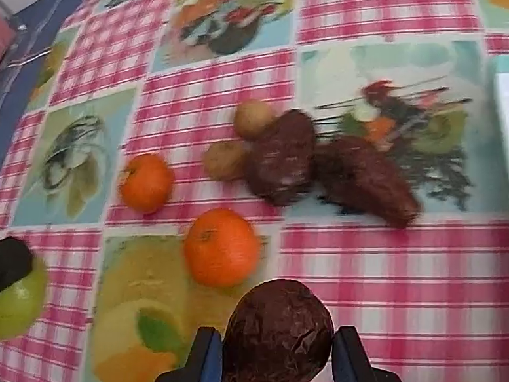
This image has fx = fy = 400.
Q1. Does reaching the dark brown fruit near 280,327 with the camera take a longer move than reaching the wrinkled dark brown date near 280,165?
A1. no

Q2. To stretch a string straight from the camera to one object, which needs the longer string, the wrinkled dark brown date or the dark brown fruit near 280,327?
A2. the wrinkled dark brown date

